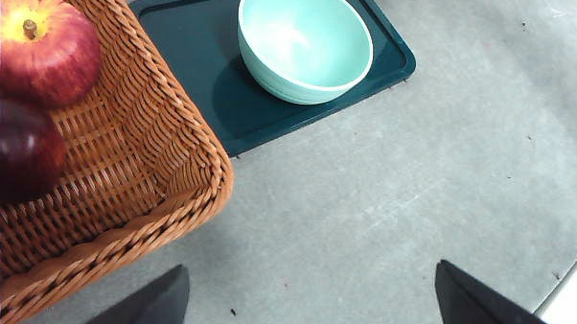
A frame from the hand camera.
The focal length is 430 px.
the apple forward offset from the jaw tips along the gripper's pointing direction = 16.4 cm
horizontal and vertical TCP correction for the apple = left by 15.9 cm and up by 5.0 cm
L/R of the plum w.r.t. gripper = left
approach-axis distance from fingertips to the plum = 12.4 cm
